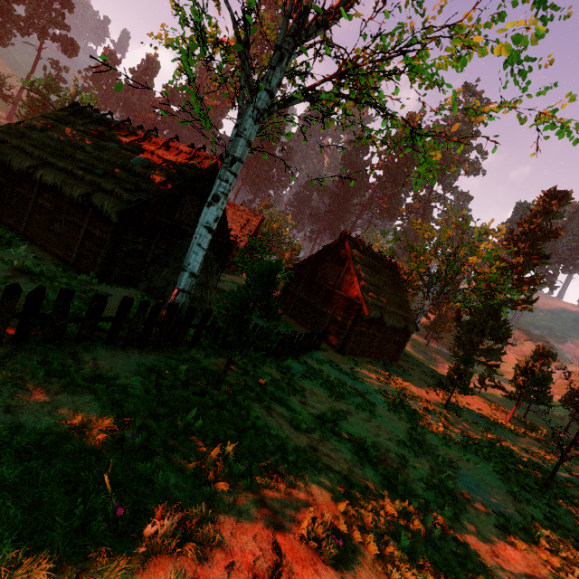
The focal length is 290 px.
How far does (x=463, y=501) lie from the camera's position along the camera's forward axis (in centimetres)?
884

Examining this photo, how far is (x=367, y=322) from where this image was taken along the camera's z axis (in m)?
20.5

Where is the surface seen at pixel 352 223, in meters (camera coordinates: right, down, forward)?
(15.80, -16.71, 72.75)

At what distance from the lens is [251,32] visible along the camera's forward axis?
7.89 meters

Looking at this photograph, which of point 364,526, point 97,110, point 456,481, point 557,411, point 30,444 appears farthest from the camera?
point 557,411

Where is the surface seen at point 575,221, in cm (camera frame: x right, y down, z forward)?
(7424, -1771, 7506)

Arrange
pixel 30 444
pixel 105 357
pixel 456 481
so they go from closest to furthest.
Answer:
1. pixel 30 444
2. pixel 105 357
3. pixel 456 481

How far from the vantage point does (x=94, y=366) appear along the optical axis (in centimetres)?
591

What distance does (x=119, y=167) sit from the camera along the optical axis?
14602 millimetres

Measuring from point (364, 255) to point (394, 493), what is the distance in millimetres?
17191

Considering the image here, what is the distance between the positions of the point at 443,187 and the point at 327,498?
7956 centimetres

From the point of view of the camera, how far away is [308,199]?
251 feet

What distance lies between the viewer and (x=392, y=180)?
6844 centimetres

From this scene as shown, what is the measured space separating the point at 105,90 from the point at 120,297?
76465mm

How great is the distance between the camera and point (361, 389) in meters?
14.6

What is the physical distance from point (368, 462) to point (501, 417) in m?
20.0

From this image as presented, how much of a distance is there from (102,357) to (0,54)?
118747mm

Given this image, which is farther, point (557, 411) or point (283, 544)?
point (557, 411)

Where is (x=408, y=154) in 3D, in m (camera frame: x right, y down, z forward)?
(26.58, -30.22, 64.69)

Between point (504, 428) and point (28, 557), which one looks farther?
point (504, 428)

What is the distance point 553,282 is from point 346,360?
8621 centimetres

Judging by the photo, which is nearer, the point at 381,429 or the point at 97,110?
the point at 381,429

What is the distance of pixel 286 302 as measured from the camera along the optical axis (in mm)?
24828
